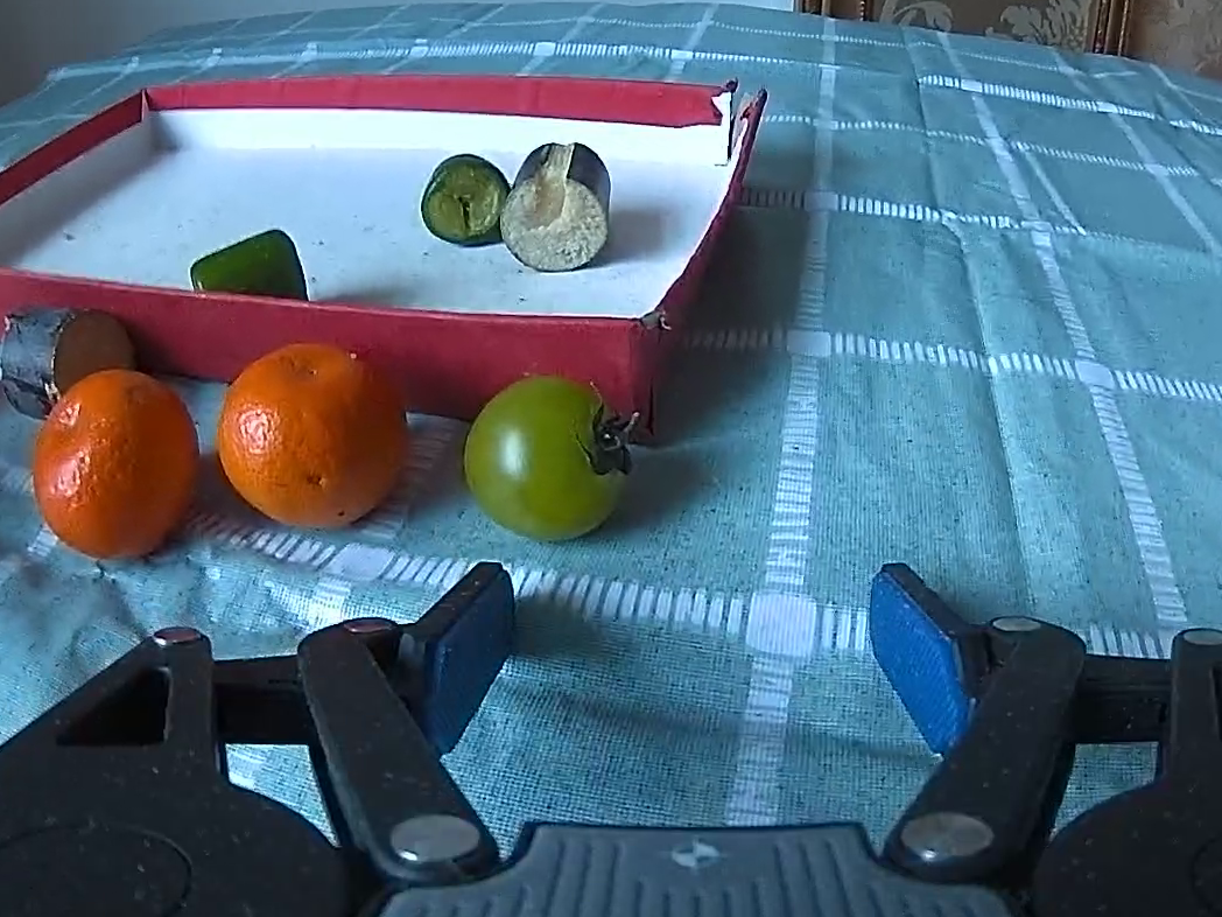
Pushing the green tomato at (542, 456) to the tray at (103, 218) moves it, in depth from the camera, farther
Carrying the tray at (103, 218) to the green tomato at (542, 456) means a horizontal move to the right in the frame.
Toward the green tomato at (542, 456), the tray at (103, 218) must move in the image in this vertical direction: down.
